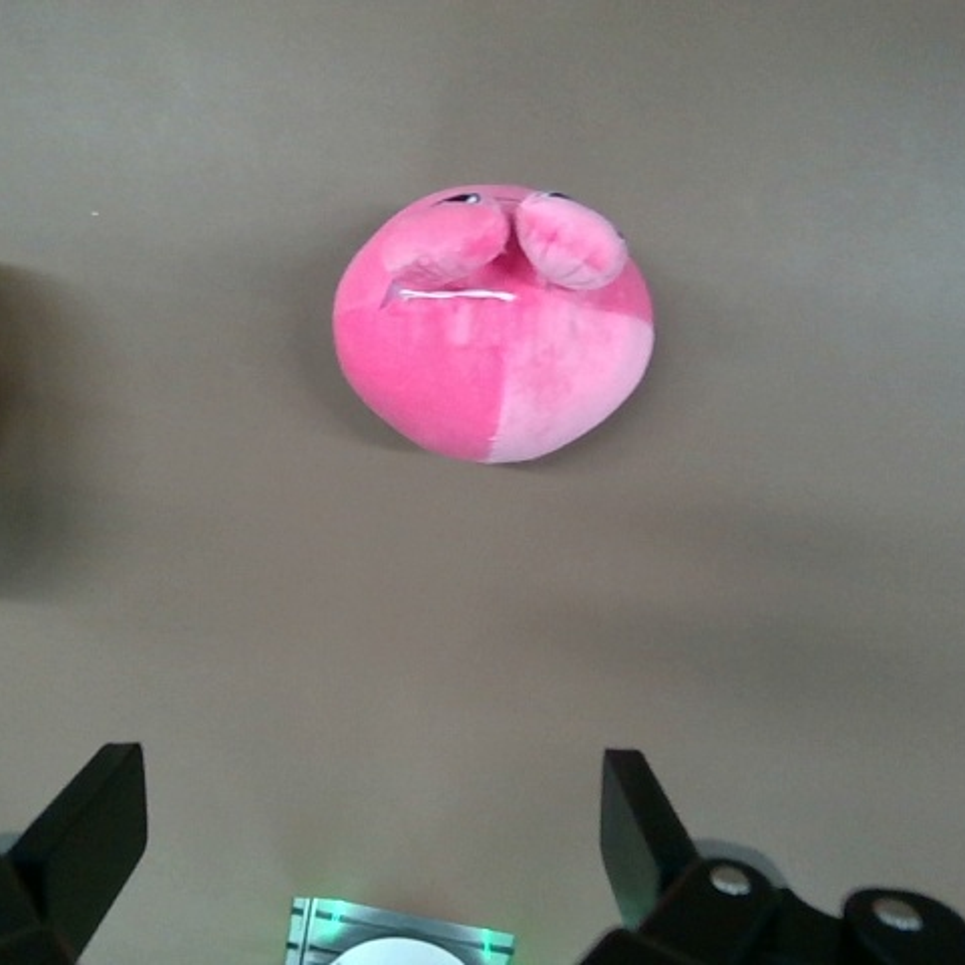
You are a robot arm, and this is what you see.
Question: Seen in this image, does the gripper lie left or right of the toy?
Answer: Left.

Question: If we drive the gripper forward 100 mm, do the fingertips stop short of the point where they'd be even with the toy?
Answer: Yes.

